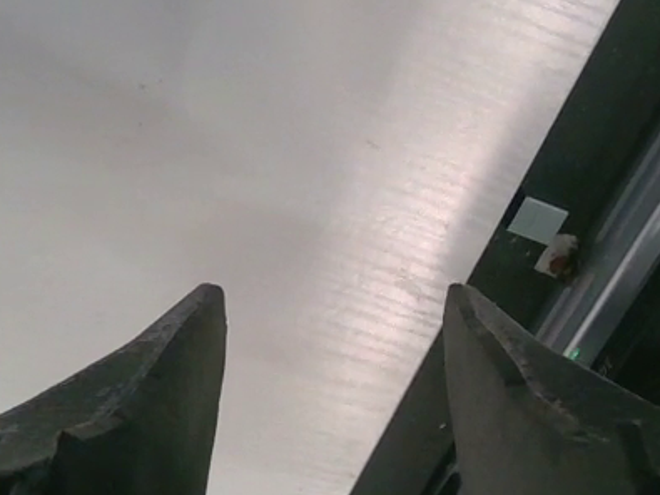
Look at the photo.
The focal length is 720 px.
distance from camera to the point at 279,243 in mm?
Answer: Around 204 mm.
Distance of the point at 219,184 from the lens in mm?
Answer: The camera is 195 mm from the point at 219,184.
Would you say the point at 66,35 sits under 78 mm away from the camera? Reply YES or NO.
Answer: NO
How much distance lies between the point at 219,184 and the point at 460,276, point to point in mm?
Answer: Straight line: 75 mm.
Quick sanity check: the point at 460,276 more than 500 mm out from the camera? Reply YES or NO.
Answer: NO
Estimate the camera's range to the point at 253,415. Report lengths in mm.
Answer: Its depth is about 235 mm.
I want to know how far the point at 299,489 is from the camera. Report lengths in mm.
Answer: Maybe 252 mm.
